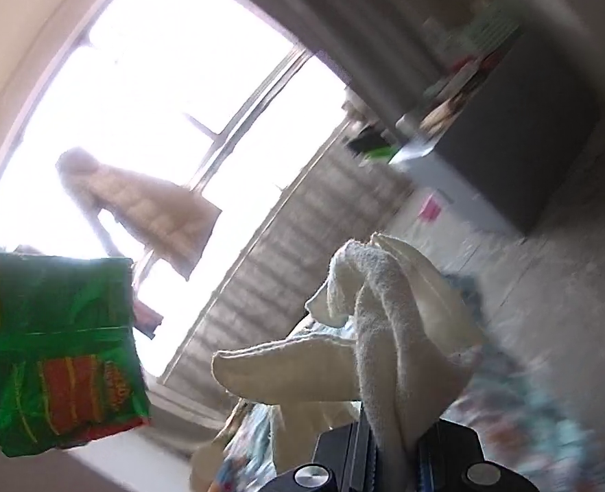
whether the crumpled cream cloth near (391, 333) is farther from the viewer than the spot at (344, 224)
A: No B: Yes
A
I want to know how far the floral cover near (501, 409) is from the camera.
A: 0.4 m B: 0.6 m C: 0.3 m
C
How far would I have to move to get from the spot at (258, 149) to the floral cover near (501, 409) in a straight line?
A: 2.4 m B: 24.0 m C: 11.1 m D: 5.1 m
A
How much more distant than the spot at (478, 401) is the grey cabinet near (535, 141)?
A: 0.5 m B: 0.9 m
B
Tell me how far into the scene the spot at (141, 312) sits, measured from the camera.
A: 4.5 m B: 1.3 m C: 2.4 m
C
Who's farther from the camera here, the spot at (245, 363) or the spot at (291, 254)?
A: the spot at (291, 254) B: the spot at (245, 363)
A
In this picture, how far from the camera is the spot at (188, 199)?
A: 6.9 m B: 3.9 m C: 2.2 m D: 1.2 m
C
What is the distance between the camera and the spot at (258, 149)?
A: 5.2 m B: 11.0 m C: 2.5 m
C
